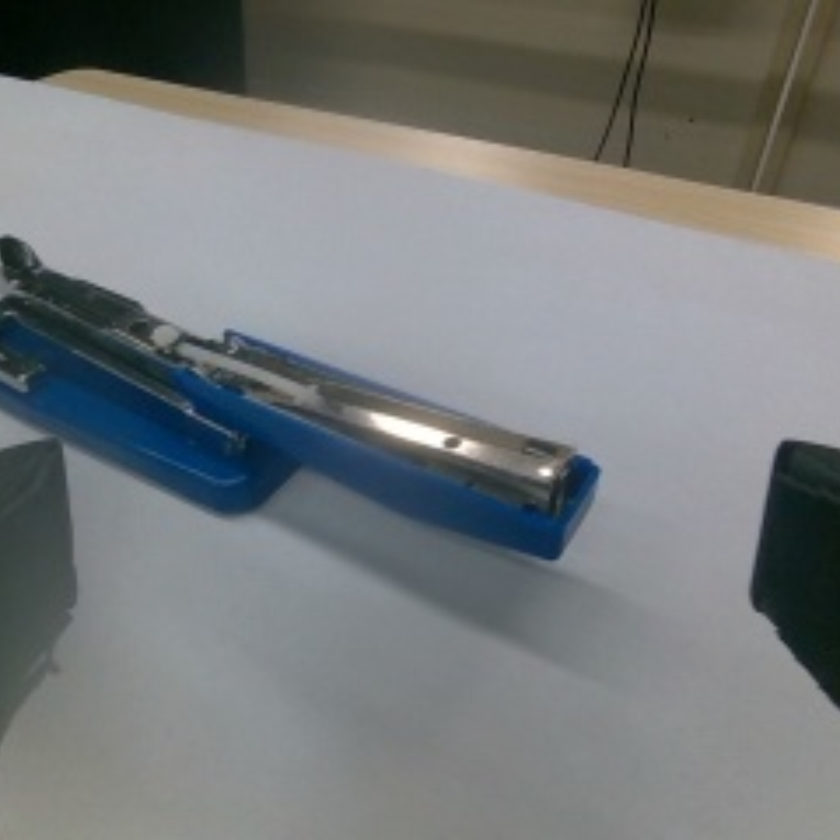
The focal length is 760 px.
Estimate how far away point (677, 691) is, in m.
0.166
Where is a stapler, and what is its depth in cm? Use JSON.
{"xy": [278, 404], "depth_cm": 19.7}
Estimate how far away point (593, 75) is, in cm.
131.5
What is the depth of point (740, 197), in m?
0.399
